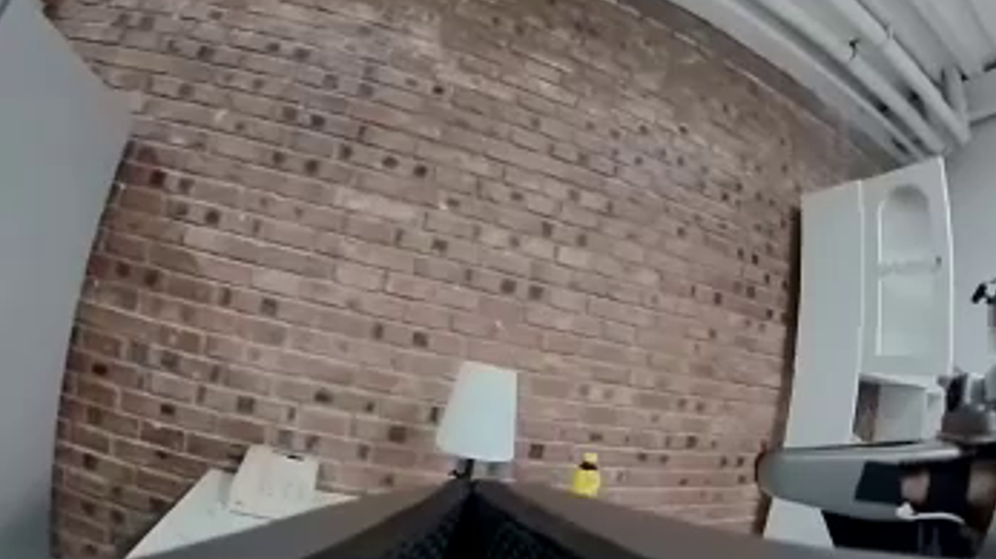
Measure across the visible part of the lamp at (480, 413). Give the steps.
True size ≈ 14.6 cm
Endpoints: (441, 411), (515, 416)
Apparent size = √((515 − 441)² + (416 − 411)²) = 74 px
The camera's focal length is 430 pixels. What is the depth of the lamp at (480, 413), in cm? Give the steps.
Depth = focal length × true size / apparent size = 430 × 14.6 / 74 = 84.8 cm
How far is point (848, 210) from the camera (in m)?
1.313
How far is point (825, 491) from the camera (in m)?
0.162
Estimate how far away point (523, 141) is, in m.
1.194
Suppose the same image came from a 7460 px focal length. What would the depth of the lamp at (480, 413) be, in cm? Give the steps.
Depth = focal length × true size / apparent size = 7460 × 14.6 / 74 = 1471.8 cm
